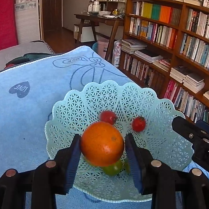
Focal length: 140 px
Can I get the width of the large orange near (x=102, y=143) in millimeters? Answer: 34
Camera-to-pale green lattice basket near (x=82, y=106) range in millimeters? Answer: 246
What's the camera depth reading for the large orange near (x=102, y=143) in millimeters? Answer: 97
